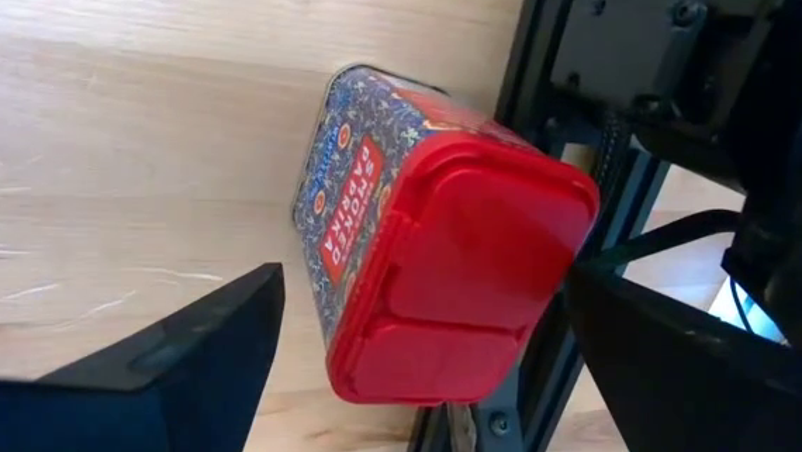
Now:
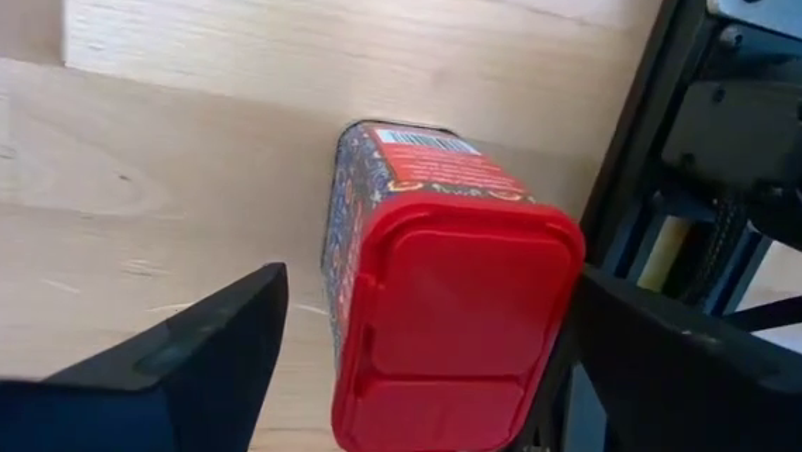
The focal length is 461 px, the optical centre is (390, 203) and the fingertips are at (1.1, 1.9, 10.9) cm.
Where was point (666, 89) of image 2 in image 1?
[553, 6]
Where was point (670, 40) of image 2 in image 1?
out of view
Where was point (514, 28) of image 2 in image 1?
out of view
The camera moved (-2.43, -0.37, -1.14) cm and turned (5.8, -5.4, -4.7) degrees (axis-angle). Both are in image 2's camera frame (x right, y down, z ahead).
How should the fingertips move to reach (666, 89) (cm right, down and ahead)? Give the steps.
In image 1: (553, 6)
Lens distortion: small
Without the rotation = (553, 6) rotated by (-5.8, 5.4, 4.7) degrees = (611, 68)
Parallax in x = 611 − 666 = -55 px
Pixels from centre = 611 − 390 = 221 px
Depth = (focal length × move right − pixels from centre × move ahead) / parallax = (461 × (-2.43) − 221 × (-1.14)) / (-55) = (-1120.23 − (-251.94)) / (-55) = -868.29 / (-55) = 15.8 cm
Right of the camera = (x − centre x) × depth / focal length = (666 − 390) × 15.8 / 461 = 9.5 cm
Down from the camera = (y − centre y) × depth / focal length = (89 − 203) × 15.8 / 461 = -3.9 cm
Offset = (right, down, depth) − fingertips = (9.5, -3.9, 15.8) − (1.1, 1.9, 10.9) = (8.4, -5.8, 4.9) cm
Between the fingers? no
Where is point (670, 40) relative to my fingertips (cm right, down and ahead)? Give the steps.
In image 1: out of view, so can't triangulate
Depth ≈ 15.4 cm
Right of the camera ≈ 9.5 cm
Down from the camera ≈ -5.5 cm
Offset = (right, down, depth) − fingertips = (9.5, -5.5, 15.4) − (1.1, 1.9, 10.9) = (8.4, -7.4, 4.5) cm
Between the fingers? no
